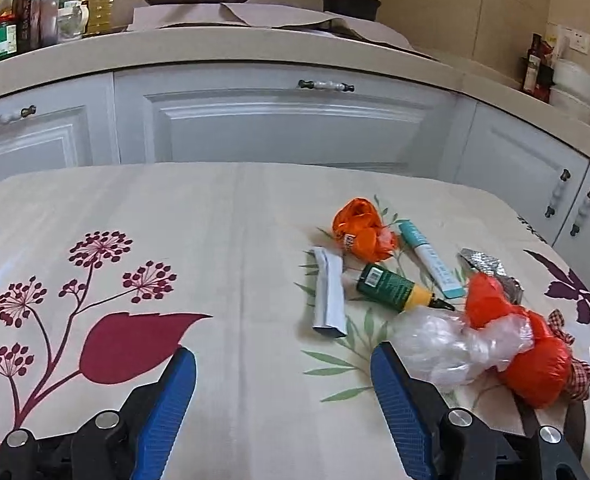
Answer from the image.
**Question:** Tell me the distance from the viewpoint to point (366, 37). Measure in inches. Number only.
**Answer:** 24.2

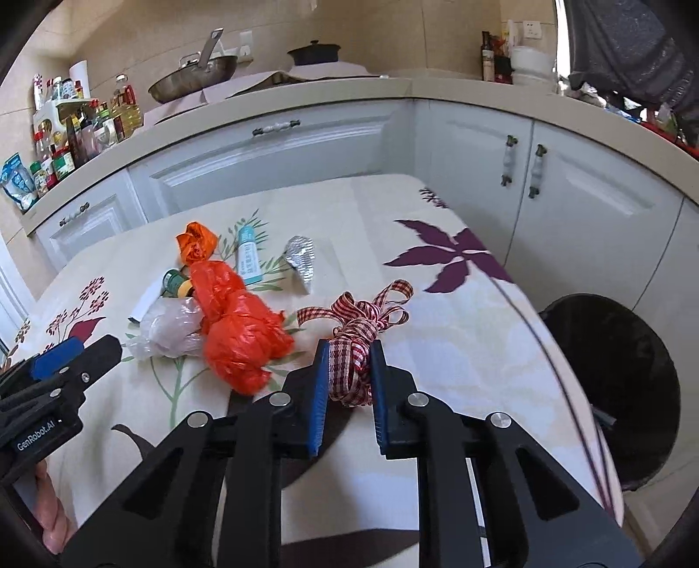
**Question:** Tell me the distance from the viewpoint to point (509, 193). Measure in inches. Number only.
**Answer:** 20.2

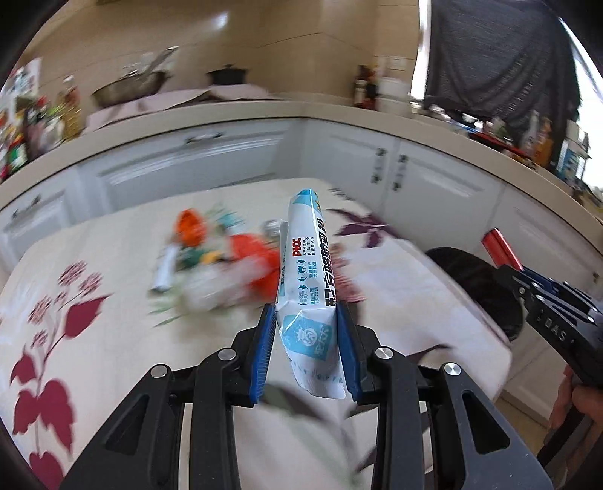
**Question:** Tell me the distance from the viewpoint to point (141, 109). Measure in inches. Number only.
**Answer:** 18.5

